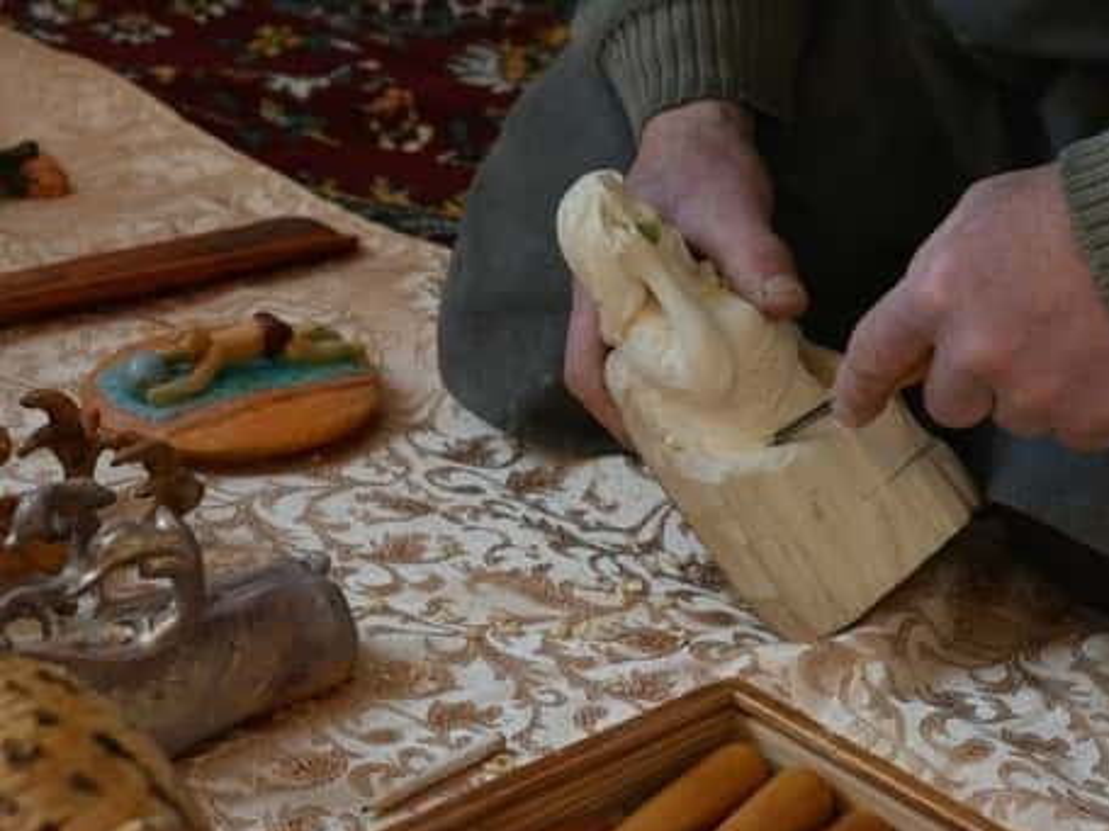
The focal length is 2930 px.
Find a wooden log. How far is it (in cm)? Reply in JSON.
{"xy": [730, 416], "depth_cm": 121.3}
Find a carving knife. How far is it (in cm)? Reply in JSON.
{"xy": [830, 406], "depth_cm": 122.7}
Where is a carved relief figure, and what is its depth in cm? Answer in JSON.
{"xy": [232, 353], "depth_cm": 141.2}
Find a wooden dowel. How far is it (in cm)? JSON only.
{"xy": [441, 771], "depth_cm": 112.3}
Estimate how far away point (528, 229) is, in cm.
144.3
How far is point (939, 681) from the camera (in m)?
1.221
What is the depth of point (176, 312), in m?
1.591
